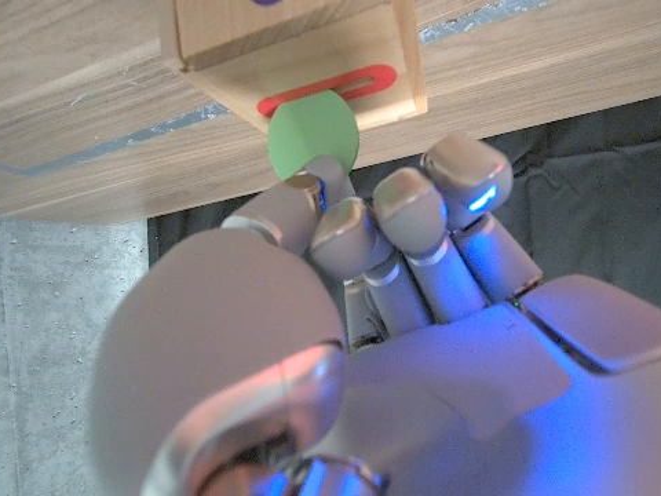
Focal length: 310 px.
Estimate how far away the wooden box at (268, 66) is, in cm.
12.5
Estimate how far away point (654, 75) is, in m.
0.371
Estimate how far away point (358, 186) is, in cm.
54.4
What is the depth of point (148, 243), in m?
0.702
